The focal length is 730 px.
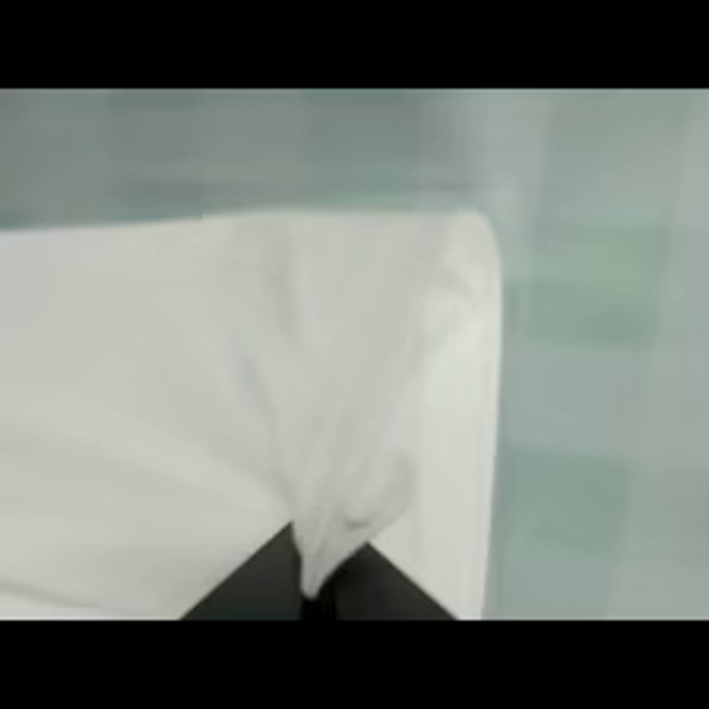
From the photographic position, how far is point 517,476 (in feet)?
0.90

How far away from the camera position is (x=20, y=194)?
0.989 ft

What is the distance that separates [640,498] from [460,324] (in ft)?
0.29

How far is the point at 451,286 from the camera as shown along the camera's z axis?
0.26m

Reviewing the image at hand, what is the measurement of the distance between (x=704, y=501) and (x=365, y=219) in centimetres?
15.4

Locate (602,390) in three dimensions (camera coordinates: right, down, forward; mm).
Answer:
(103, -1, 253)

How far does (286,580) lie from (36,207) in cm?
22.0

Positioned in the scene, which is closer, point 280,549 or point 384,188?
point 280,549

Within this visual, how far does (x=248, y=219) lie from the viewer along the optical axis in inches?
10.80

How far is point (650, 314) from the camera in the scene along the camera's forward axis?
24.0 centimetres

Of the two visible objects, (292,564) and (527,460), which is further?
(527,460)

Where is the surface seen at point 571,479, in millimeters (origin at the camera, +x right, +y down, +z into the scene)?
(97, 32, 267)

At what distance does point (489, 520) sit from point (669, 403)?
79 mm

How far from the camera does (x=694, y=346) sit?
238mm

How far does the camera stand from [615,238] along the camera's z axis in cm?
23.5

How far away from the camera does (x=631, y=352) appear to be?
0.805ft

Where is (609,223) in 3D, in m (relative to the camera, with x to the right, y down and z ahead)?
(0.097, -0.055, 0.235)

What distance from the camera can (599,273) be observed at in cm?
24.0

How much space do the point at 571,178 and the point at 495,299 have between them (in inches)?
1.79

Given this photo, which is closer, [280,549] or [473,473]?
[280,549]

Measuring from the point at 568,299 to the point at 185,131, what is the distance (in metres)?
0.15
